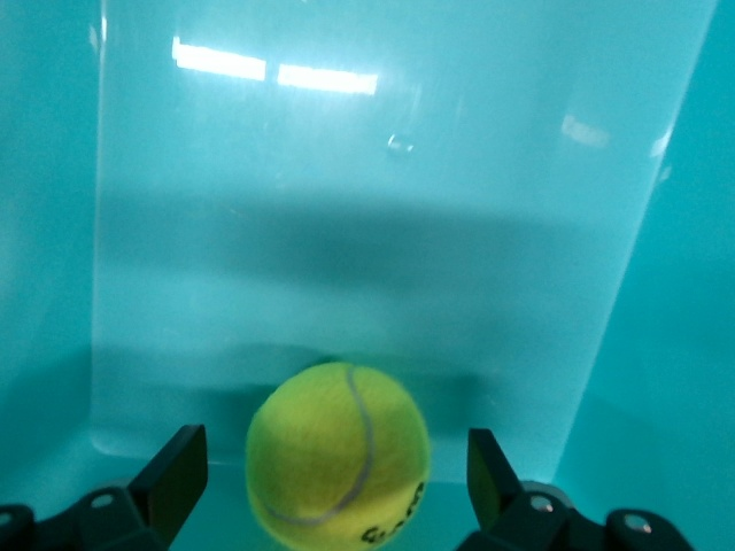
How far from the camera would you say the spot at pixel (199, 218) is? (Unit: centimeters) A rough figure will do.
The spot at pixel (199, 218) sits about 17 centimeters away.
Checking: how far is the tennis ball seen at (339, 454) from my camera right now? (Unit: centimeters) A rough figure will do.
Close to 15 centimeters.
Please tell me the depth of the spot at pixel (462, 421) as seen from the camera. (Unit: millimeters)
Close to 212 millimeters.
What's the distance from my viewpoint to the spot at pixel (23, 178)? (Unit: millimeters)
Roughly 129 millimeters from the viewpoint.
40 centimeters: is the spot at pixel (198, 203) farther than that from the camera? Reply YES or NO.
NO
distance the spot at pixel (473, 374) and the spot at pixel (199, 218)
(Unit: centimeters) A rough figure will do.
approx 14 centimeters
